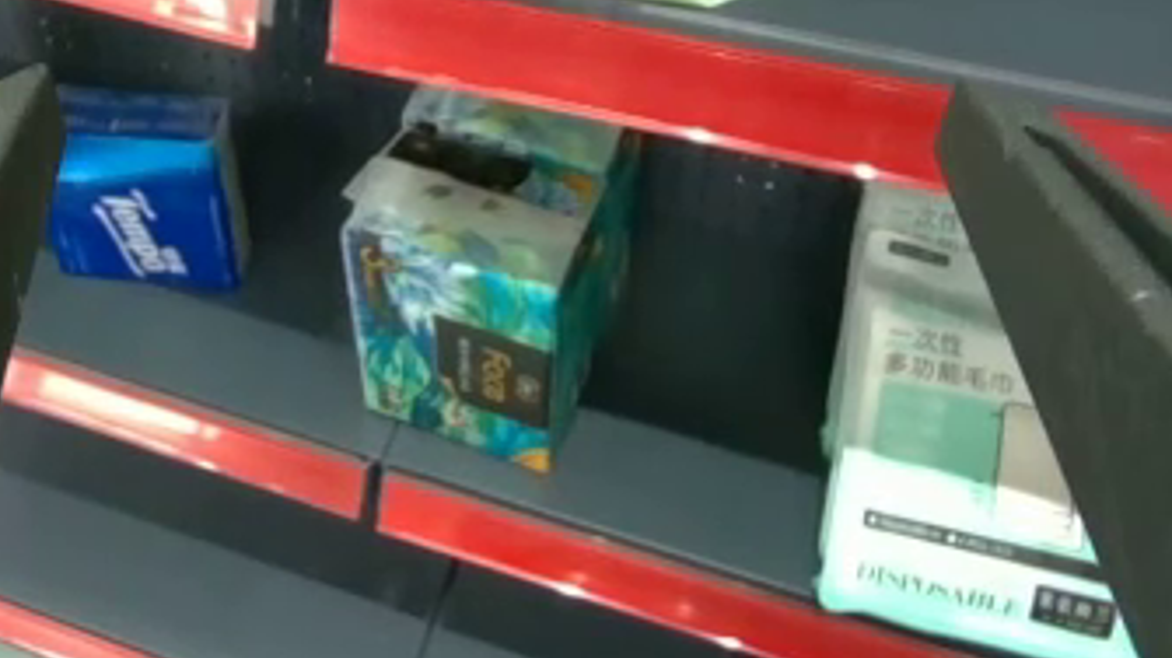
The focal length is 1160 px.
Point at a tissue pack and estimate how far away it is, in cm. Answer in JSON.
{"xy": [148, 204], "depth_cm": 77.9}
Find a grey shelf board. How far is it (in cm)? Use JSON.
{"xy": [208, 351], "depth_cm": 79.8}
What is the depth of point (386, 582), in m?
1.020
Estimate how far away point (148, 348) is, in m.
0.797
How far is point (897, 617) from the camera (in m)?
0.653
